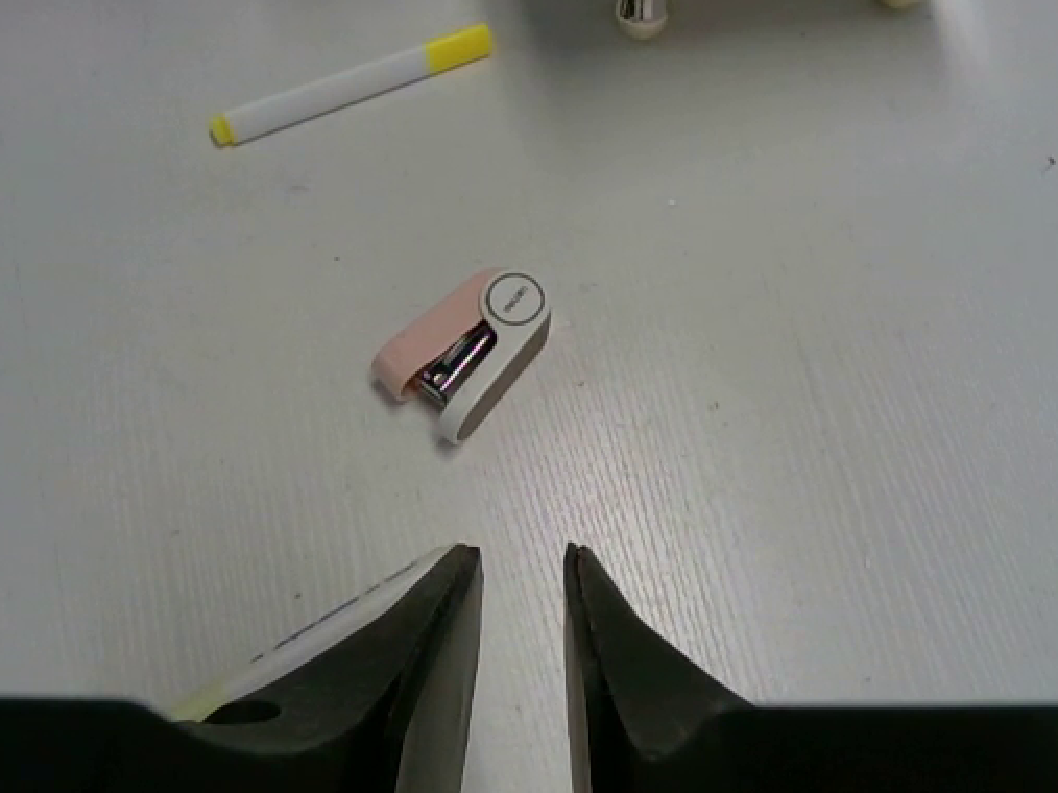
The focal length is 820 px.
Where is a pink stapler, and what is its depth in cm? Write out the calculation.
Location: (468, 347)
Edges: (422, 395), (527, 276)
Span in the image = sqrt((527 - 422)**2 + (395 - 276)**2) = 159 px
Actual span ~ 5.8 cm
Depth = focal length * actual span / span in the image = 820 * 5.8 / 159 = 29.9 cm
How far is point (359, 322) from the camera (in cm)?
31.7
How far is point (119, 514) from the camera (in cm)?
29.2
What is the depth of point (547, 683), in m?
0.292
